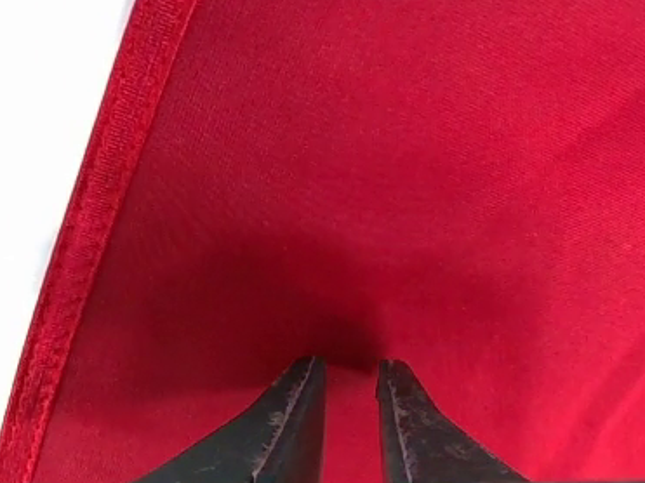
[request] How far into the scene is the surface at column 400, row 94, counting from the camera? Measure in inches.
[reply] 5.0
[request] Depth estimate for the surface at column 491, row 343, please. Measure in inches.
[reply] 6.4
[request] How far does the camera sit from the surface at column 482, row 350? Measure in inches.
[reply] 6.4
[request] Give the 3D distance separating the surface at column 546, row 431 and the surface at column 212, row 233. Measure in inches.
[reply] 4.4
[request] Please determine whether the surface at column 546, row 431 is closer to the camera than the surface at column 212, row 233.
[reply] No
[request] Given 3.3 inches, is the surface at column 637, row 2 nearer the camera than that?
[reply] No
[request] Estimate the camera's range to the surface at column 501, row 421. Measure in inches.
[reply] 6.9
[request] What is the direct line distance between the surface at column 400, row 94 and the surface at column 637, row 2? Measure in inches.
[reply] 2.0
